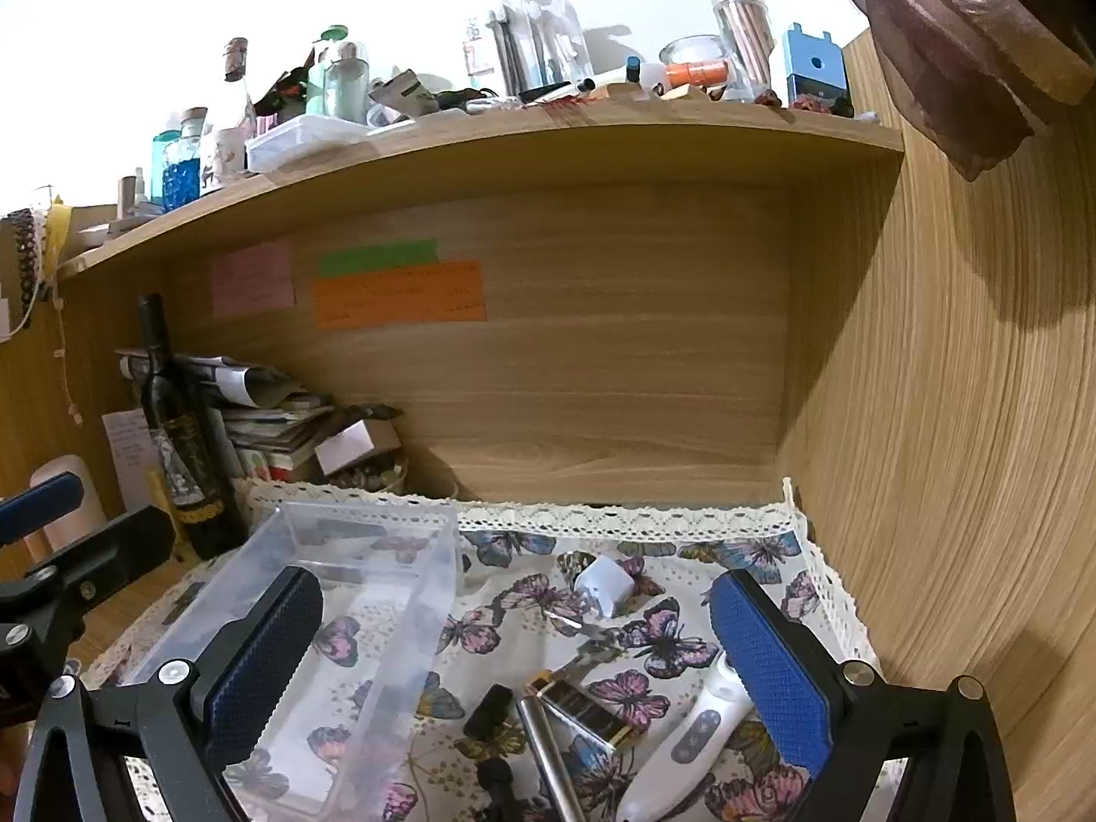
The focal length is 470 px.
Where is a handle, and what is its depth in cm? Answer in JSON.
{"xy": [670, 774], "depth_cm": 18.8}
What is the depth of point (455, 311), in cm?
46.6
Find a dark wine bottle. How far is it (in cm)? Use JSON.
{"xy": [201, 494], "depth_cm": 40.0}
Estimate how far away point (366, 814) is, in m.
0.166
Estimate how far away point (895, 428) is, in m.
0.216
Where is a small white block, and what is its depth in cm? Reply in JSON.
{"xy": [603, 579], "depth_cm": 33.1}
